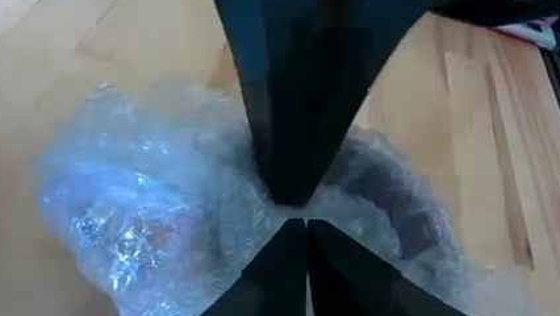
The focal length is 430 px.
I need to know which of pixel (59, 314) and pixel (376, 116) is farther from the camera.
pixel (376, 116)
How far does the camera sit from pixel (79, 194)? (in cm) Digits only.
15.2
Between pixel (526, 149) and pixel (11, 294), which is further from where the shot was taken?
pixel (526, 149)
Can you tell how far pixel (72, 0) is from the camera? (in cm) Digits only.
31.9
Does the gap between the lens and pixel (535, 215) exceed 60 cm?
no
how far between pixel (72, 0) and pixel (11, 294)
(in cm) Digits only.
22.8
